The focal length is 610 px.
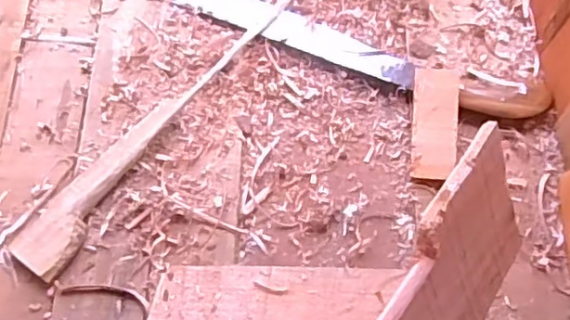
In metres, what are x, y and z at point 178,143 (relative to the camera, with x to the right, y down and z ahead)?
(-0.115, -0.018, 0.658)

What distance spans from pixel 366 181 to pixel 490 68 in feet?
0.651

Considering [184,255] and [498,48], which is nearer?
[184,255]

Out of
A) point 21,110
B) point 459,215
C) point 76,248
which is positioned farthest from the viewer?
point 21,110

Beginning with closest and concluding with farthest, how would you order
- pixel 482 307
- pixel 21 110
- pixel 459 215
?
1. pixel 459 215
2. pixel 482 307
3. pixel 21 110

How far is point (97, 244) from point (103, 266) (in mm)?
24

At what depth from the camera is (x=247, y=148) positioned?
65.7cm

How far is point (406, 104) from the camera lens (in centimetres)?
67.4

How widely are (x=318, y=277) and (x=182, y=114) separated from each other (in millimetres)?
285

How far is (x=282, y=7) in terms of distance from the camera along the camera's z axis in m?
0.713

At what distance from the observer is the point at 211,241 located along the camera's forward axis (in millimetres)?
619

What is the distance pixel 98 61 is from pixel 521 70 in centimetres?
47.9

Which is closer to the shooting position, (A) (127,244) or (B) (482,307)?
(B) (482,307)

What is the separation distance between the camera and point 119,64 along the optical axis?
69.4cm

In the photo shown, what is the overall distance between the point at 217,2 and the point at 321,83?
16.1 centimetres

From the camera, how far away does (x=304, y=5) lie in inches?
28.16

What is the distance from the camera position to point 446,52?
695 mm

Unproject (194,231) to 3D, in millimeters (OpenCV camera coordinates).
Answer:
(-92, 72, 623)

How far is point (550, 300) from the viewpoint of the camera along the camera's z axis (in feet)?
1.948

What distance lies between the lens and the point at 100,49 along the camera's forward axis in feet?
2.303

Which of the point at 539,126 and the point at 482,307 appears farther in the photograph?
the point at 539,126

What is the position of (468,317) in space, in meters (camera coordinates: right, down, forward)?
(0.124, 0.106, 0.416)

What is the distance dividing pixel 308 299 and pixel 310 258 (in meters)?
0.169
